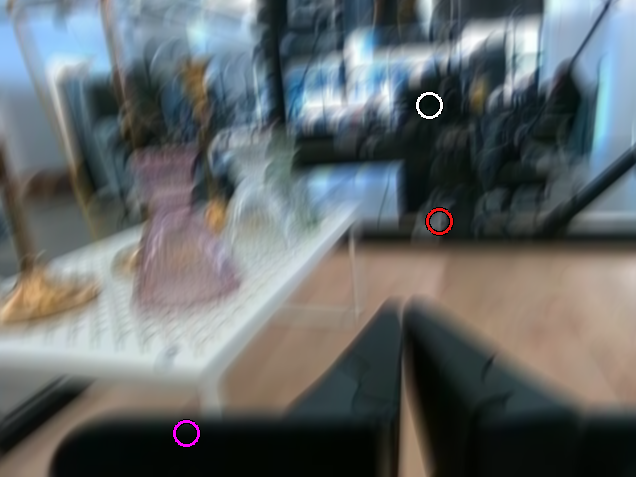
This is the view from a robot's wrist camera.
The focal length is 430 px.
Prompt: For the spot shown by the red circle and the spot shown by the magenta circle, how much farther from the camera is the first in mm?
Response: 760

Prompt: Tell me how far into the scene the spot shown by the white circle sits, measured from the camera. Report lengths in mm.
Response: 581

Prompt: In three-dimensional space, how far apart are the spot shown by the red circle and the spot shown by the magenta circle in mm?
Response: 799

